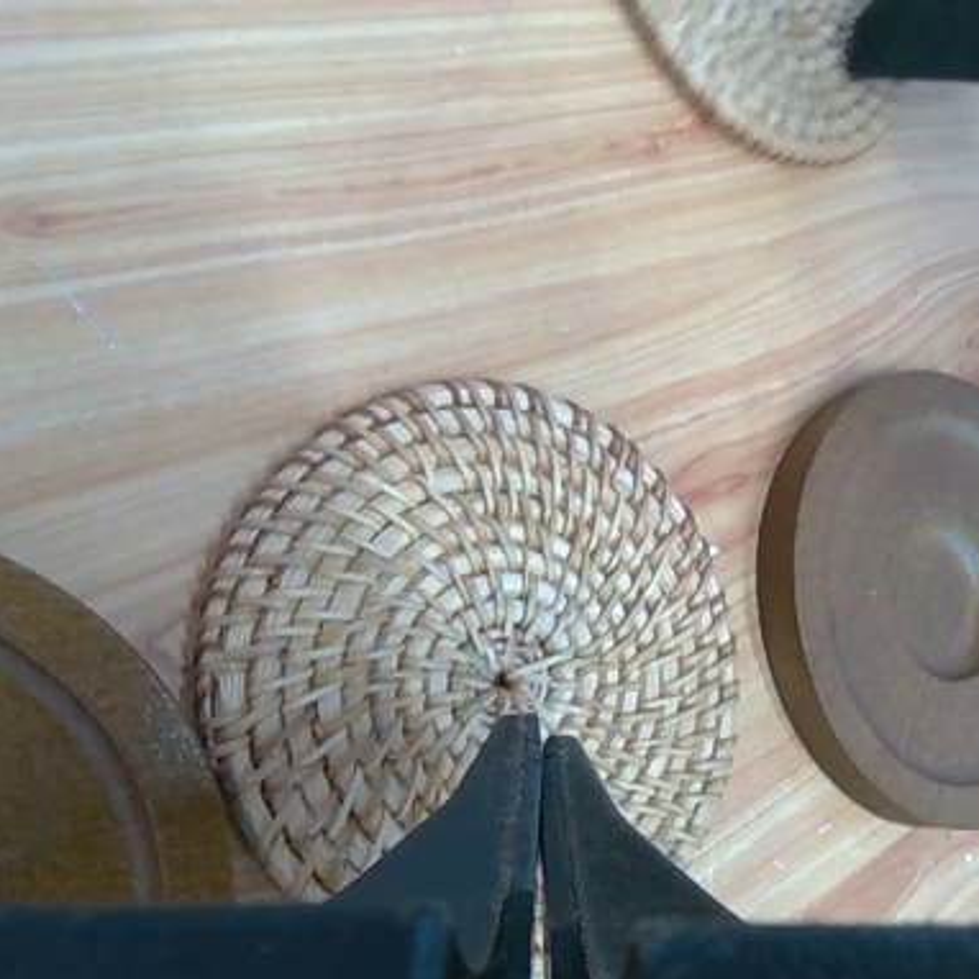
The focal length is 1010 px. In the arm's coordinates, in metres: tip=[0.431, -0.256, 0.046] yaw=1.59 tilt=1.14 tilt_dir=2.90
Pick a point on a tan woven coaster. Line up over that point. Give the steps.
Tan woven coaster: at (467, 557)
Going straight down, the gripper lands at: (449, 757)
Gap right in the picture ~ -0.001 m
Gap up in the picture ~ 0.035 m
Picture right, in the arm's axes = (cos(yaw), sin(yaw)) = (cos(1.59), sin(1.59)) = (-0.019, 1.000)
Picture up, in the arm's axes = (-sin(yaw), cos(yaw)) = (-1.000, -0.019)
Move = gap right * picture right + gap up * picture up = -0.001 * (-0.019, 1.000) + 0.035 * (-1.000, -0.019) = (-0.035, -0.002) m
Goal = tip + move = (0.431, -0.256) + (-0.035, -0.002) = (0.396, -0.258) m
Length of the move = sqrt((-0.035)**2 + (-0.002)**2) = 0.035 m
Already lined up (within 0.02 m)? 0.035 >= 0.02, so no
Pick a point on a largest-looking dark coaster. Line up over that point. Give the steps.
Largest-looking dark coaster: at (923, 588)
Going straight down, the gripper lands at: (449, 757)
Gap right in the picture ~ 0.116 m
Gap up in the picture ~ 0.046 m
Picture right, in the arm's axes = (cos(yaw), sin(yaw)) = (cos(1.59), sin(1.59)) = (-0.019, 1.000)
Picture up, in the arm's axes = (-sin(yaw), cos(yaw)) = (-1.000, -0.019)
Move = gap right * picture right + gap up * picture up = 0.116 * (-0.019, 1.000) + 0.046 * (-1.000, -0.019) = (-0.048, 0.115) m
Goal = tip + move = (0.431, -0.256) + (-0.048, 0.115) = (0.383, -0.141) m
Length of the move = sqrt((-0.048)**2 + 0.115**2) = 0.125 m
Already lined up (within 0.02 m)? 0.125 >= 0.02, so no
